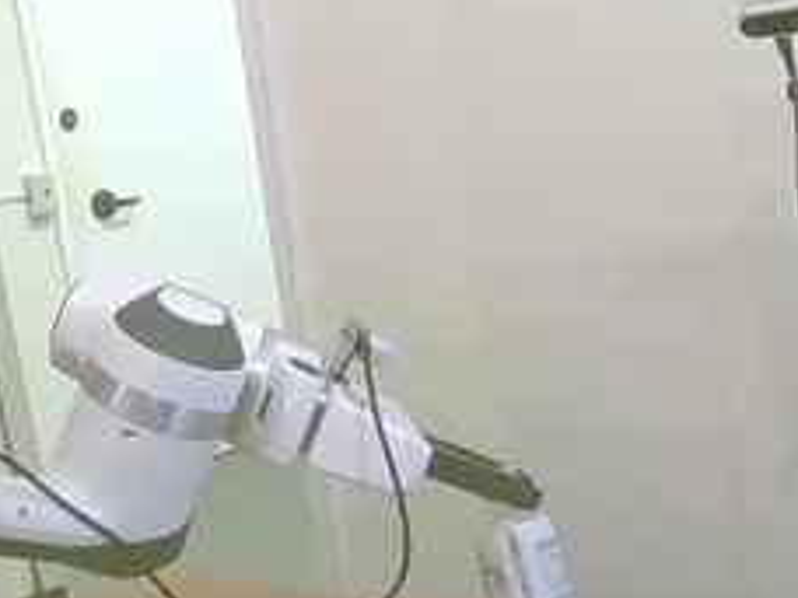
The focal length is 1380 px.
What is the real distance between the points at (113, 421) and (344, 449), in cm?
14.8
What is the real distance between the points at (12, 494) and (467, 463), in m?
0.32
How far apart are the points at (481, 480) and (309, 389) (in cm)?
15.6
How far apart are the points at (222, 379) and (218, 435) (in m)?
0.04
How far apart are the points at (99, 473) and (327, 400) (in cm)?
15.3
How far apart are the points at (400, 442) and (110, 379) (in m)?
0.19
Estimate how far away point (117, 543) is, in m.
0.85
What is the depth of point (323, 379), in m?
0.89
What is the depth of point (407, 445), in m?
0.88
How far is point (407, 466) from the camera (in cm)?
88.5
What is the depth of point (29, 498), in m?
0.81
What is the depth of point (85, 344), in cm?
87.9
